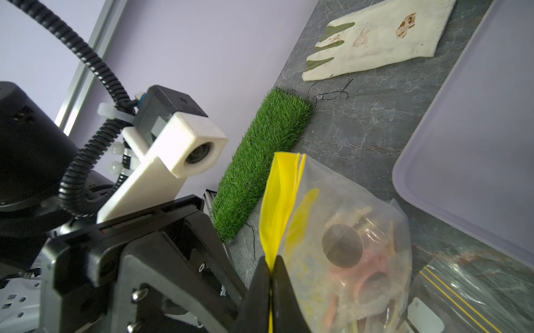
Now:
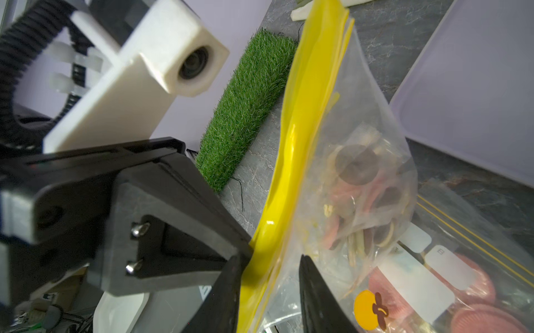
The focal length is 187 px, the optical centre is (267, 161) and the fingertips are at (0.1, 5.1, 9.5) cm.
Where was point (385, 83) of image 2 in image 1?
[389, 146]
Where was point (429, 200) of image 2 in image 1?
[439, 276]
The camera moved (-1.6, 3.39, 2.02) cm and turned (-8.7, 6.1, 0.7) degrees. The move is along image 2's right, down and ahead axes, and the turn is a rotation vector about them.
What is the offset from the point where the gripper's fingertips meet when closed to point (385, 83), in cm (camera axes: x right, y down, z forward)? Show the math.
Same point in image 1: (389, 146)
Lens distortion: small, but non-square pixels can throw off triangulation
Depth ≈ 24.0 cm
Right of the camera ≈ 15.1 cm
Down from the camera ≈ -9.4 cm
From the fingertips = (right, down, depth) − fingertips = (15.1, -9.4, 24.0) − (0.1, 5.1, 9.5) = (15.0, -14.5, 14.5) cm
Would closing now pinch that exact spot? no
